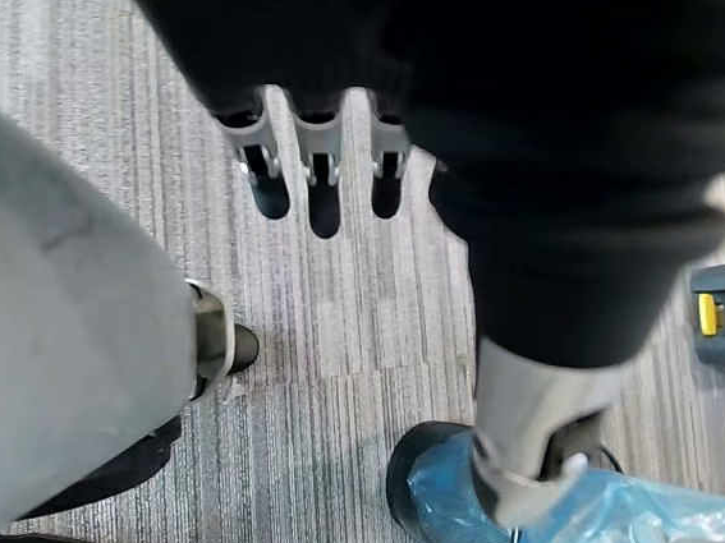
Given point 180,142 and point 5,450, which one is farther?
point 180,142

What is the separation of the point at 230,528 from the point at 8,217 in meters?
0.513

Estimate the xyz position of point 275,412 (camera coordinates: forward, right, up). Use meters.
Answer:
(0.508, -0.115, -0.187)

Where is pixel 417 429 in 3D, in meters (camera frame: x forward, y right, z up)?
(0.600, 0.088, -0.251)

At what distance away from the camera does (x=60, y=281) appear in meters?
0.092

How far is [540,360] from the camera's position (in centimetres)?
6.6

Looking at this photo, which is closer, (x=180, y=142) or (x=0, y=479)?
(x=0, y=479)

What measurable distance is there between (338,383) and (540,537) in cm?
31.3

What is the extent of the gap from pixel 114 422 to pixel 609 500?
34.7 cm

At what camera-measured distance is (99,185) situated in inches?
17.28

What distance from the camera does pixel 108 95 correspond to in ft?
1.517

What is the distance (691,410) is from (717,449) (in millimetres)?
227

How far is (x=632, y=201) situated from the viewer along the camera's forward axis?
0.049 meters

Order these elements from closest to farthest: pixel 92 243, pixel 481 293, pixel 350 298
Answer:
pixel 481 293 < pixel 92 243 < pixel 350 298

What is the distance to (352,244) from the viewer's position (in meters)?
0.604

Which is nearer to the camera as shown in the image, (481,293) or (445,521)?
(481,293)

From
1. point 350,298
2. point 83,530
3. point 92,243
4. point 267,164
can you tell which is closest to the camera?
point 92,243

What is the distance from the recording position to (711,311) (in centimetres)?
113.1

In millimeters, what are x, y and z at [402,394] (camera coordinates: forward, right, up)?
(607, 64, -195)

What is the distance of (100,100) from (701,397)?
166.0 centimetres

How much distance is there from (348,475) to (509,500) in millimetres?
521

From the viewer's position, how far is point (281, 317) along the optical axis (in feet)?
1.737

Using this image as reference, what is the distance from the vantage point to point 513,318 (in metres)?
0.064
